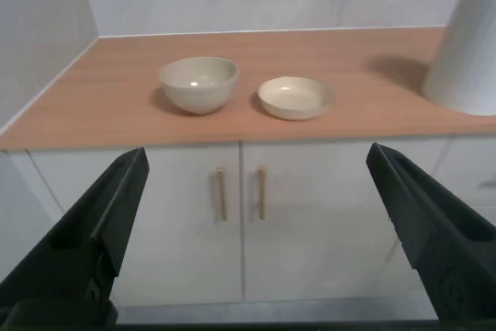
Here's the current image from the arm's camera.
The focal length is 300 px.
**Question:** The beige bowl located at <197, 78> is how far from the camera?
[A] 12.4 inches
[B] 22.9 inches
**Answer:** B

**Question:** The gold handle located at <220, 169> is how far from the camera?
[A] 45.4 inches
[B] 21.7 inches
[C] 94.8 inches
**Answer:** B

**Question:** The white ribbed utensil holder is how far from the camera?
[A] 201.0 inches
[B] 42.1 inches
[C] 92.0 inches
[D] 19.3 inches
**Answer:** D

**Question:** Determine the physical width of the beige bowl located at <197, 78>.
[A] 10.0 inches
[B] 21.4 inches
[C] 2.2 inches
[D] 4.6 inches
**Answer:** D

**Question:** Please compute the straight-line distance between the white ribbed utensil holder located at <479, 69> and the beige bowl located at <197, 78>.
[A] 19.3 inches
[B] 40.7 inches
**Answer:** A

